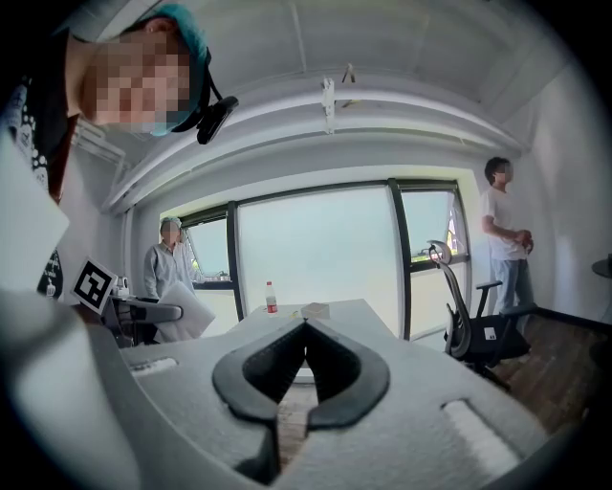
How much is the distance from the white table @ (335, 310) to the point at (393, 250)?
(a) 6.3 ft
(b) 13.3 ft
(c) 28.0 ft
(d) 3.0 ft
d
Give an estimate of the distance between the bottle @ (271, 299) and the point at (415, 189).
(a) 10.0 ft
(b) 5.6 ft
b
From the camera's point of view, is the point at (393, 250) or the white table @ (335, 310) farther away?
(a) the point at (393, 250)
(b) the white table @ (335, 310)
a
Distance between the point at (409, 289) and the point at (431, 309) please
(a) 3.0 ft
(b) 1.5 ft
b
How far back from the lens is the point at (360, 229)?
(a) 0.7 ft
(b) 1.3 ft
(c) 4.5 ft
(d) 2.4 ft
c
